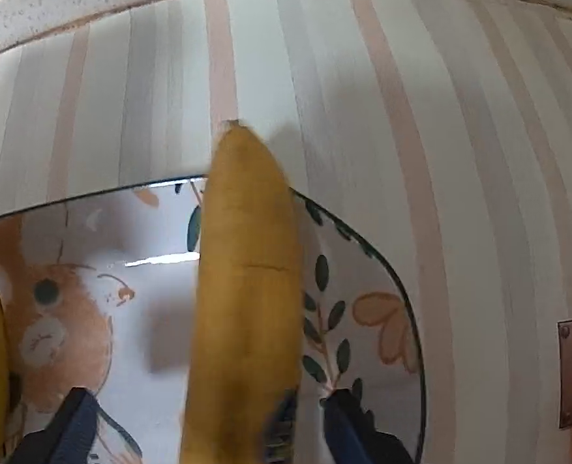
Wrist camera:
Find the distance between the surface at [212, 395] and the camera. (Unit: millimetres) Roughly is fine. Answer in a sentence.
=> Its depth is about 96 millimetres.
closest to cam between the surface at [4, 315] and the surface at [203, 369]? Answer in a sentence.
=> That would be the surface at [203, 369].
depth of the surface at [164, 81] relative to the surface at [410, 408], how much more
(Unit: millimetres) Roughly is fine. Answer in a sentence.
=> It's 71 millimetres deeper.
I'd like the distance from the camera to the surface at [340, 80]. (Unit: millimetres) Roughly is fine. Tell me briefly.
=> About 186 millimetres.
For this image, determine the depth of the surface at [497, 159]. (Unit: millimetres) Roughly is fine. Answer in a sentence.
=> The depth is 173 millimetres.
